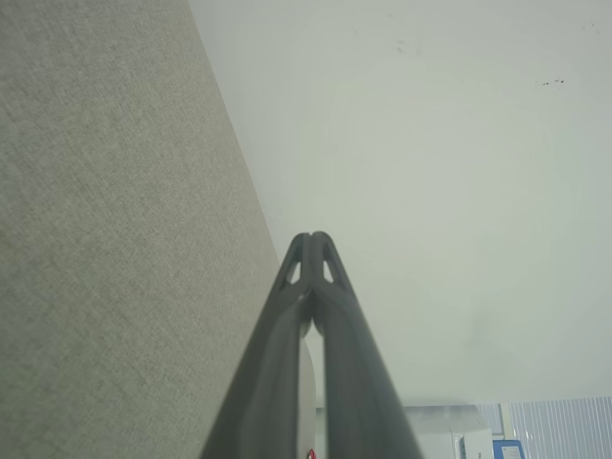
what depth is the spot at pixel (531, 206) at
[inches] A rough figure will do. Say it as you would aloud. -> twenty-five inches
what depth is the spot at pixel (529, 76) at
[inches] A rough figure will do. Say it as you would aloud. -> nineteen inches
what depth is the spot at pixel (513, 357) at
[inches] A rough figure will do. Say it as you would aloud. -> thirty-six inches
